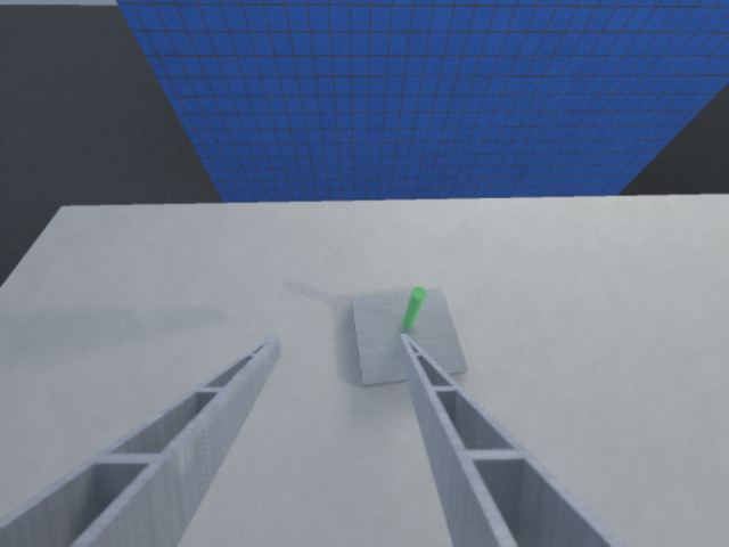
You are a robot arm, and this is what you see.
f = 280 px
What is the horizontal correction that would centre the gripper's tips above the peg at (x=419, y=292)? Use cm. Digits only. 6.9
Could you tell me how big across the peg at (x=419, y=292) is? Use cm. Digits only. 1.0
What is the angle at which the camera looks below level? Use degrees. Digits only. 57
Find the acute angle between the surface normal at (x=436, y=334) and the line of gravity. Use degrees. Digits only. 0
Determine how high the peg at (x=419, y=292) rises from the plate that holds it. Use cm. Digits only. 5.4
